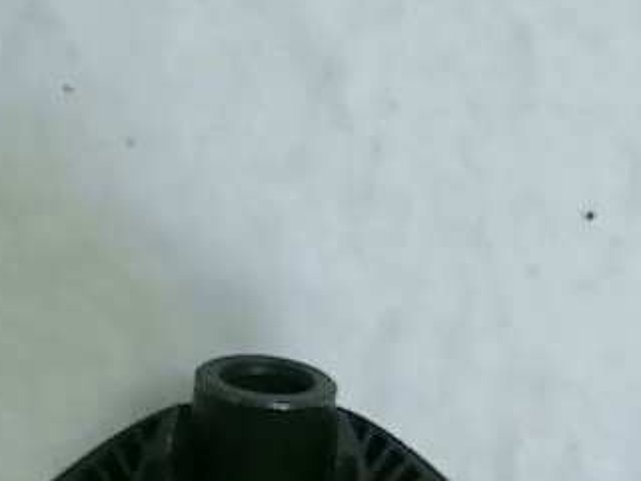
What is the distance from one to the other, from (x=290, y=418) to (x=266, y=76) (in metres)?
0.048

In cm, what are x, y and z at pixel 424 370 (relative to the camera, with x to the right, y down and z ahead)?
(1.6, 2.0, 13.6)

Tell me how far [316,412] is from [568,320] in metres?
0.045

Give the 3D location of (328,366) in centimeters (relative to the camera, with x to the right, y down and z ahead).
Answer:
(0.1, 1.9, 13.5)

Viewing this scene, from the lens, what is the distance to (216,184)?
0.129 meters

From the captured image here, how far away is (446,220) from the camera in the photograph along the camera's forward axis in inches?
5.20

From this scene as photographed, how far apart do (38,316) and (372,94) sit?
5.8cm

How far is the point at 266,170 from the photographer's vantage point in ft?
0.424

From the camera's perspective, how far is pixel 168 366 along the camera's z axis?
0.436 ft

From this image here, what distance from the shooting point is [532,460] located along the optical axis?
5.47 inches

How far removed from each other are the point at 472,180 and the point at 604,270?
24mm

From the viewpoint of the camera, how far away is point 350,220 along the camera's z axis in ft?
0.430

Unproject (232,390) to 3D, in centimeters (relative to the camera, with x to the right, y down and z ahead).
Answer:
(-1.1, 1.9, 11.4)

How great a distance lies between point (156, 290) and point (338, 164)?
32 mm

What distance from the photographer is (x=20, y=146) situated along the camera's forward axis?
0.127 meters

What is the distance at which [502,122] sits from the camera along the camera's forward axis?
0.428 feet

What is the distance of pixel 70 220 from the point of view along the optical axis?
129 millimetres
